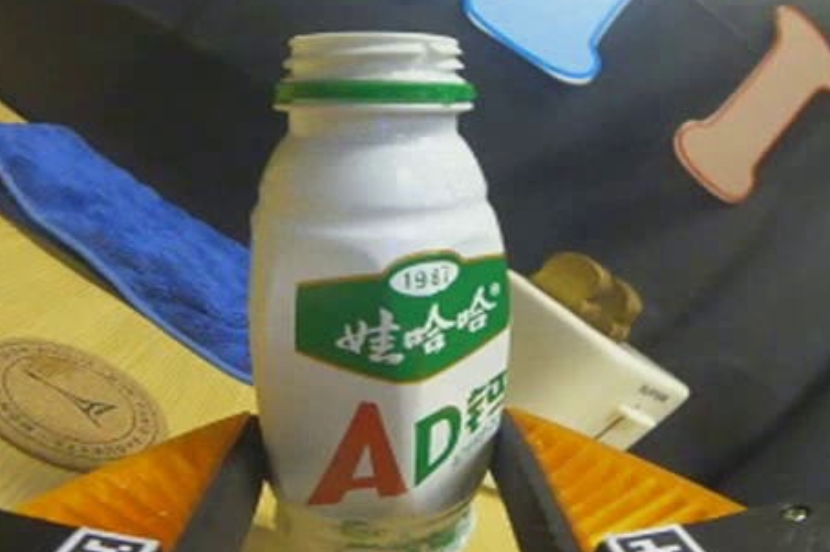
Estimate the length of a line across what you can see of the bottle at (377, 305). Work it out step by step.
Real size ≈ 5.4 cm
Edges: (251, 305), (509, 305)
Apparent size = 509 - 251 = 258 px
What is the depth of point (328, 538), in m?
0.124
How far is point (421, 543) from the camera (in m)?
0.124
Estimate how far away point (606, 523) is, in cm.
8.1
